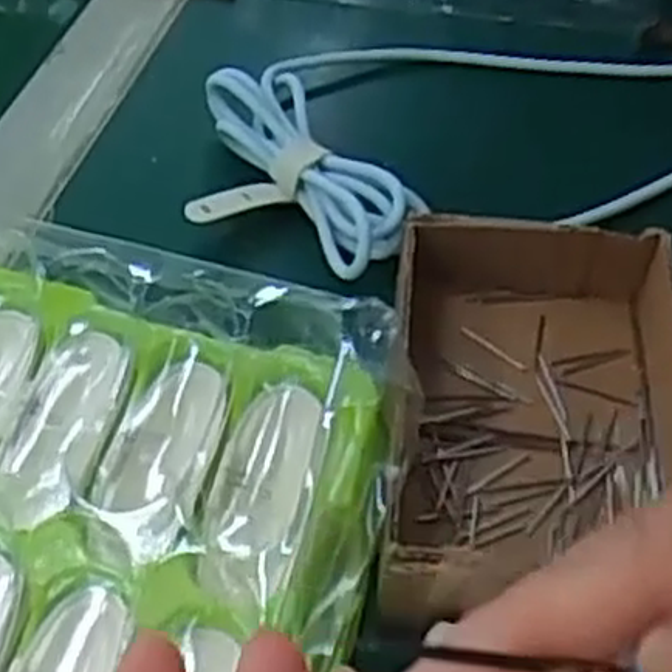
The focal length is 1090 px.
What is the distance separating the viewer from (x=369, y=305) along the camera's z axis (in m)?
0.305

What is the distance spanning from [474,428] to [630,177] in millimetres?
180

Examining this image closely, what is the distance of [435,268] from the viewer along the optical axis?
372 mm

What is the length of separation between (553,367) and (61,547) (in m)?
0.164

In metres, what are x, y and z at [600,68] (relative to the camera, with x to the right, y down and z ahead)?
(0.107, -0.110, 0.457)

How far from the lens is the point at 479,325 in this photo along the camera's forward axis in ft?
1.217

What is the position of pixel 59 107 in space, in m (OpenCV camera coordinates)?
(-0.112, -0.092, 0.428)

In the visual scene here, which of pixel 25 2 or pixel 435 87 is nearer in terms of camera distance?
pixel 435 87

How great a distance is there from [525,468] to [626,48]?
20.8 centimetres

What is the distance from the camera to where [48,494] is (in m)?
0.295

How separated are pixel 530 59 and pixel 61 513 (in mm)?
275

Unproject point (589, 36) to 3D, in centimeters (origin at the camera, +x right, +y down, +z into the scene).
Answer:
(10.5, -12.5, 46.3)

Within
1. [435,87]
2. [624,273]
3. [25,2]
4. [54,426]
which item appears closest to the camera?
[54,426]

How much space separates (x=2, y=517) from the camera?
11.55 inches

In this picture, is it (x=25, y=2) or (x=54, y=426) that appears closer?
(x=54, y=426)

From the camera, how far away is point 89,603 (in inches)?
11.30

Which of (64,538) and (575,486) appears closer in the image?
(64,538)

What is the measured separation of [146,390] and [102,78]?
17.2 cm

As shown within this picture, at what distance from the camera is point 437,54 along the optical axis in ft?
1.480

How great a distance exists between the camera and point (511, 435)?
348 mm

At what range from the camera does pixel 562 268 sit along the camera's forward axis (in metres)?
0.368

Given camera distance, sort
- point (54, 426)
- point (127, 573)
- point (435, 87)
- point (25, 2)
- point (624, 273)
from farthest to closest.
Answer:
point (25, 2), point (435, 87), point (624, 273), point (54, 426), point (127, 573)

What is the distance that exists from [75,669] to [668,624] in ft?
0.523
